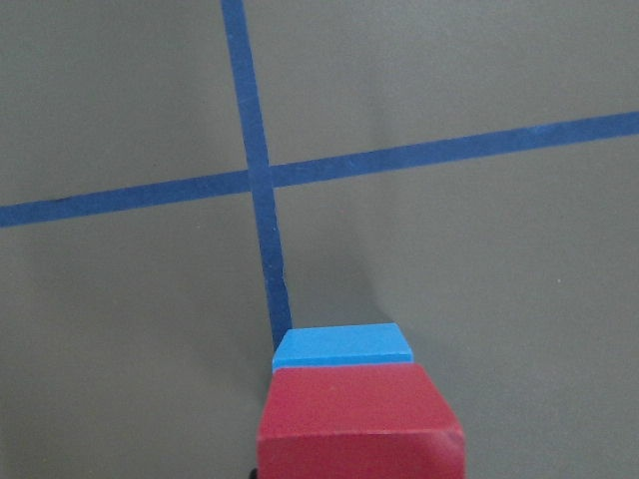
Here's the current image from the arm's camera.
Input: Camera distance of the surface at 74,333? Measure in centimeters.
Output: 22.1
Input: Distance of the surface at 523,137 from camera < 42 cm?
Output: yes
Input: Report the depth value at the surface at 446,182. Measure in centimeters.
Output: 20.9
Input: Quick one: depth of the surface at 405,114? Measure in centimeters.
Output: 20.9
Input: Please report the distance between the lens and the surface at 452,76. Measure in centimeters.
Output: 20.7
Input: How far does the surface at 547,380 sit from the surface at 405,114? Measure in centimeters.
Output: 13.7
